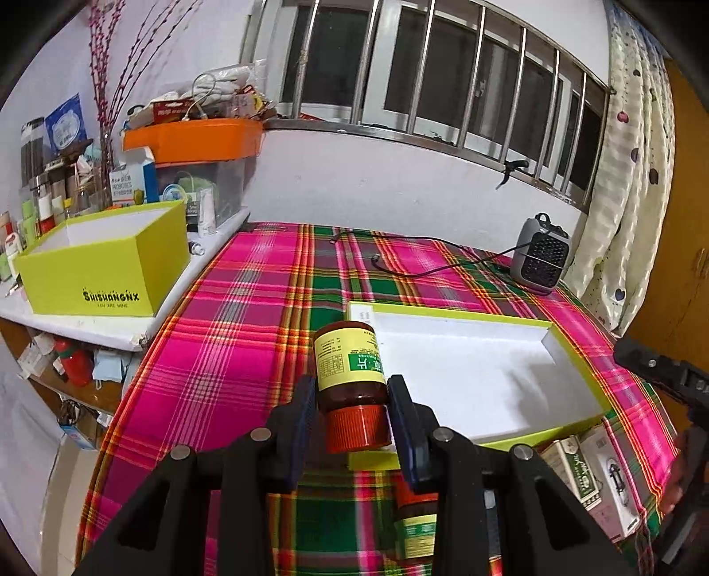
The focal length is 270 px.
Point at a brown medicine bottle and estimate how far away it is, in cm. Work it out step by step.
Pixel: (353, 397)
Endpoints: (318, 390), (385, 380)
Span in pixels = sqrt((385 - 318)**2 + (390 - 380)**2) = 68 px
Real span ~ 2.8 cm
Distance = focal length * real span / span in pixels = 270 * 2.8 / 68 = 11.1 cm
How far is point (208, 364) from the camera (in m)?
0.215
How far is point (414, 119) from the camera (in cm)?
52.9
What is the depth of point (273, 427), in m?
0.084
